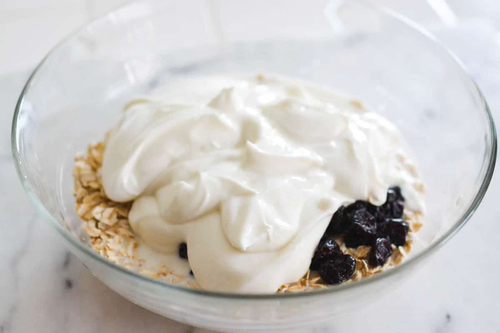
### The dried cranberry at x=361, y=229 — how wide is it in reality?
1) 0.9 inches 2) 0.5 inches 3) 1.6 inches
2

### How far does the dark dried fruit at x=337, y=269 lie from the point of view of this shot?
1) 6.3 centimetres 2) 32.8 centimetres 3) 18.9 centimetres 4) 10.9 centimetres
2

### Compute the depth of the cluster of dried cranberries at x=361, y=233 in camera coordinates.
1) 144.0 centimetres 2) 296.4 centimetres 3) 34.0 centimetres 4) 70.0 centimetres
3

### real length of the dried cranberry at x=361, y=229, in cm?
1.6 centimetres

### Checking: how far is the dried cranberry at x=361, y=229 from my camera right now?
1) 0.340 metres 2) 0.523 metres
1

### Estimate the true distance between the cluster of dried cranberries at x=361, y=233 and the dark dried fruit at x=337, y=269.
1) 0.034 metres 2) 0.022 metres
2

